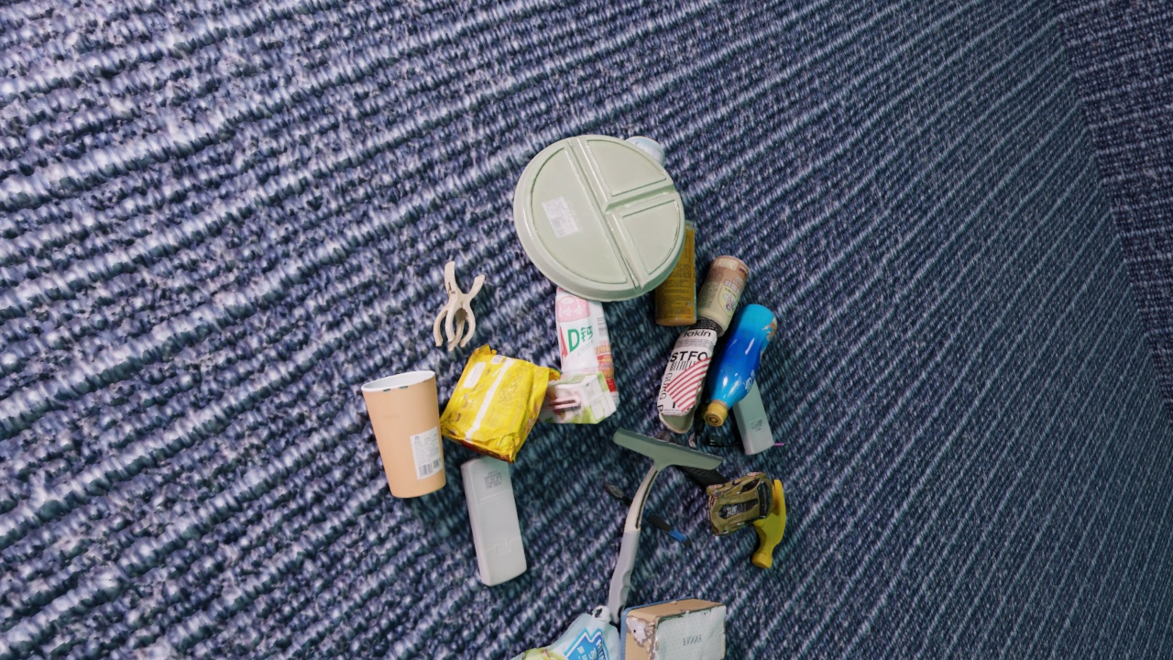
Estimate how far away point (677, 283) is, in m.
1.164
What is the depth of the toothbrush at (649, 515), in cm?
115.2
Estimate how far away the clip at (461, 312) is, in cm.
97.5
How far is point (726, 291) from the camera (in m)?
1.221
